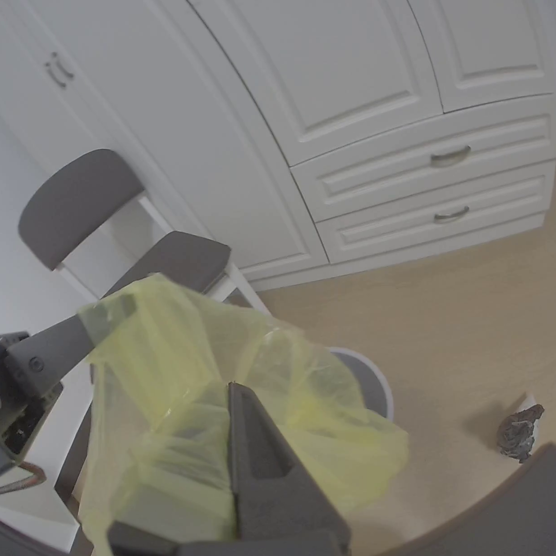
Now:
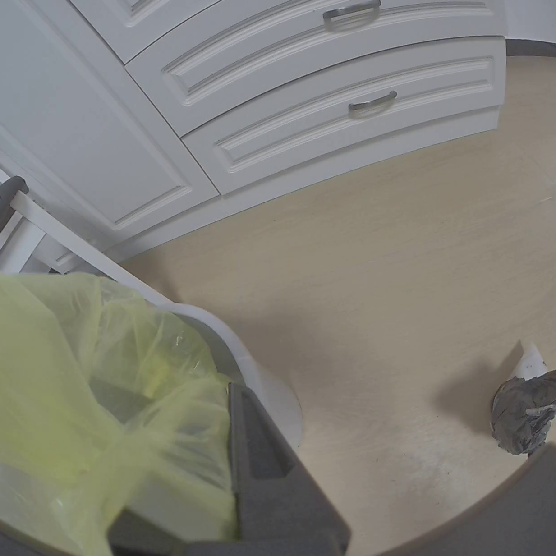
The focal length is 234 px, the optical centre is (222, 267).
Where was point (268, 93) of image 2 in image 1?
[383, 203]
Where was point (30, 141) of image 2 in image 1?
[192, 198]
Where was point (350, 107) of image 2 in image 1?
[435, 217]
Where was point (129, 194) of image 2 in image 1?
[259, 251]
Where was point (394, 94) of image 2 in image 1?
[468, 208]
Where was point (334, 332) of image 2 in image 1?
[406, 375]
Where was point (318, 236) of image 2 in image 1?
[400, 306]
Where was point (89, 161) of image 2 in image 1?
[237, 223]
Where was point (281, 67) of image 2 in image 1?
[396, 188]
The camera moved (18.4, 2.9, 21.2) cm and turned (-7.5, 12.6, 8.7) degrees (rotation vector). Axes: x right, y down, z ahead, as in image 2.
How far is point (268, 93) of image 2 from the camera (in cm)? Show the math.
In image 1: (383, 203)
Lens distortion: too large to triangulate
Depth by eye ≈ 37.5 cm
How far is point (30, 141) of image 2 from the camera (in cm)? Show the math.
In image 1: (192, 198)
Lens distortion: too large to triangulate
Depth by eye ≈ 42.3 cm
